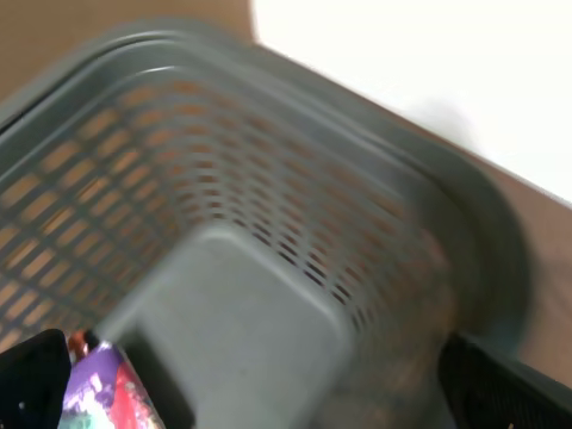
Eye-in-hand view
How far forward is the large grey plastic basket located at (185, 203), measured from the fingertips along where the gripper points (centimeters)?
30.1 centimetres in the pointing direction.
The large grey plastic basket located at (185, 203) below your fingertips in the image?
No.
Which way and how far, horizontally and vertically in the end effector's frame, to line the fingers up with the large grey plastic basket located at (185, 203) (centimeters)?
The gripper should go 7.1 centimetres to the left and 9.6 centimetres down.
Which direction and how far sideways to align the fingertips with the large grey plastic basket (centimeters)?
7.1 centimetres to the left or so.
